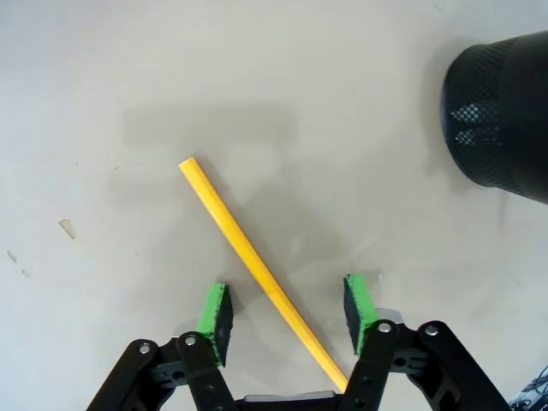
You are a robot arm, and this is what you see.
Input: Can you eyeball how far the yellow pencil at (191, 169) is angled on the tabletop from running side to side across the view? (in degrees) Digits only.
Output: 59
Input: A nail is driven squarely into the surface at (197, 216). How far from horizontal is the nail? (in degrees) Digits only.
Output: 90
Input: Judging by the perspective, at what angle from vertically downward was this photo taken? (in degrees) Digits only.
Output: 15
